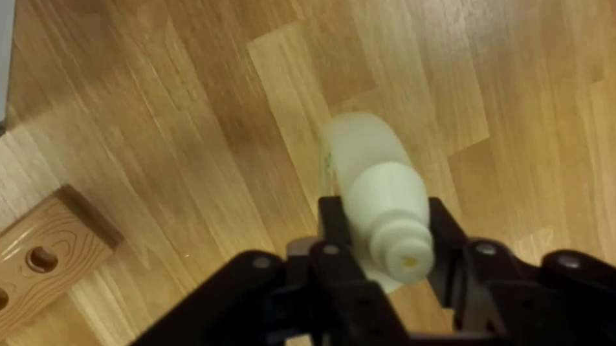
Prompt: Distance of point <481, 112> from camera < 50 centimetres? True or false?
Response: true

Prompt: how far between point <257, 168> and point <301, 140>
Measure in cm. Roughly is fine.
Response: 3

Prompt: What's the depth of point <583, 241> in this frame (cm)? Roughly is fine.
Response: 30

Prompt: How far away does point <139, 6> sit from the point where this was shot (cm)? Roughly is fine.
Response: 20

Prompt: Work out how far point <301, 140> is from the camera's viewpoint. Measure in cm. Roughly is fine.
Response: 24

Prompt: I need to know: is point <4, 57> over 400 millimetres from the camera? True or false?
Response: false

